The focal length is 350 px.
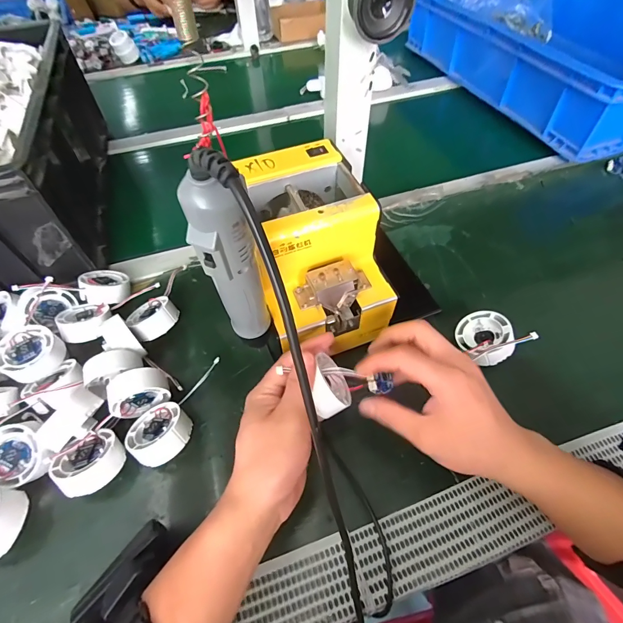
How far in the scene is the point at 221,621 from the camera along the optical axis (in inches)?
9.02

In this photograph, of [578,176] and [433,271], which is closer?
[433,271]

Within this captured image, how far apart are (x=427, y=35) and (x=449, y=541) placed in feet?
3.206

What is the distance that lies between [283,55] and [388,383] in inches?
39.83

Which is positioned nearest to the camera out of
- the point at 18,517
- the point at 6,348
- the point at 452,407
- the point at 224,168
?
the point at 224,168

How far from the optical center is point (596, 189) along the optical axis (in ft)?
1.806

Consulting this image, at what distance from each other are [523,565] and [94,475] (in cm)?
51.2

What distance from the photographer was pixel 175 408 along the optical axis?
33.5 centimetres

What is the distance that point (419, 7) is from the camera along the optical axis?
788mm

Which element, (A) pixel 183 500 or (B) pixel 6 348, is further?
(B) pixel 6 348

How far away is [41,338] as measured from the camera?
36.5 cm

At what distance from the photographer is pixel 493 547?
28.9 cm

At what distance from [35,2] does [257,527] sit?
89.44 inches

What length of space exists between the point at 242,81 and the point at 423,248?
885 millimetres

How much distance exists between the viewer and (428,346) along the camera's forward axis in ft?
0.935

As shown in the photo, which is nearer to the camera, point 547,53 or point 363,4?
point 363,4

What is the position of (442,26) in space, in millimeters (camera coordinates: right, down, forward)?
(279, -606, 750)

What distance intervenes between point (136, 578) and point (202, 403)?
0.149m

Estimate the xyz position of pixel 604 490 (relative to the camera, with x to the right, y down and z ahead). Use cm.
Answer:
(21.4, 13.1, 25.9)

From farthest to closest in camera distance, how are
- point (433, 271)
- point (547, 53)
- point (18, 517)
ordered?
point (547, 53)
point (433, 271)
point (18, 517)

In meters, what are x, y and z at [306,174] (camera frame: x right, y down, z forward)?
(-0.005, -0.141, 0.361)

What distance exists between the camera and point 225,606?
23.0 centimetres

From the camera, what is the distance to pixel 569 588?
422 mm
